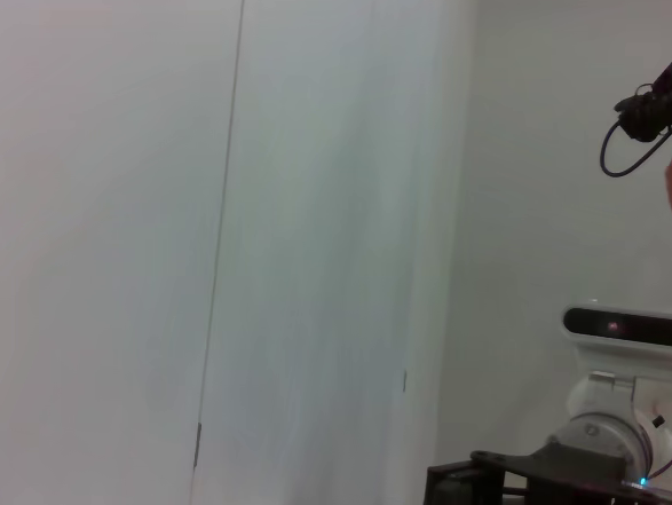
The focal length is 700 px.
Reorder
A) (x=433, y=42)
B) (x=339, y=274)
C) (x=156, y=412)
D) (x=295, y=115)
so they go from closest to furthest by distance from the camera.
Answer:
1. (x=156, y=412)
2. (x=295, y=115)
3. (x=339, y=274)
4. (x=433, y=42)

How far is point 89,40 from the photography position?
1.632 feet

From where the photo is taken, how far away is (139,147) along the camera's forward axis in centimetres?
55.5

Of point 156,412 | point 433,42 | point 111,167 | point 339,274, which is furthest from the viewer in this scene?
point 433,42

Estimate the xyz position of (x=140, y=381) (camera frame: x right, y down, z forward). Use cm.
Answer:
(-16.3, 10.8, 58.0)

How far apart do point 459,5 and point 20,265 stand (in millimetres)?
1258

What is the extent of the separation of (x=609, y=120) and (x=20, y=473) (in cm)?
140.2

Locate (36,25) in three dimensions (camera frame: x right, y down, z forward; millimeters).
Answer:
(-193, -146, 452)

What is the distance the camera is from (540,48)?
63.05 inches

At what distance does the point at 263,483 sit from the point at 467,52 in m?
1.136

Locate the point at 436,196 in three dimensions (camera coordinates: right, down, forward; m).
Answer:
(0.209, -0.117, 1.453)

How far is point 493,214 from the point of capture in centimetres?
161.0

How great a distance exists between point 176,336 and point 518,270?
3.631 ft

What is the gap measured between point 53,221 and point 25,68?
10.1 centimetres

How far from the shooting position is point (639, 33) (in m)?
1.526

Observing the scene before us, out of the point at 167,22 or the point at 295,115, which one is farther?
the point at 295,115

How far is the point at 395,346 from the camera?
4.081 feet

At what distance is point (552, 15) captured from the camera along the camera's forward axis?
1597mm

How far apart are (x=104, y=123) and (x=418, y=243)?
2.917 feet

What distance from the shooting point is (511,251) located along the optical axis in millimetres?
1590

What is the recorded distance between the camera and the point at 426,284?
142.5 cm

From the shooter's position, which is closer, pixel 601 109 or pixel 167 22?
pixel 167 22

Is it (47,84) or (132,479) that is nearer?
(47,84)
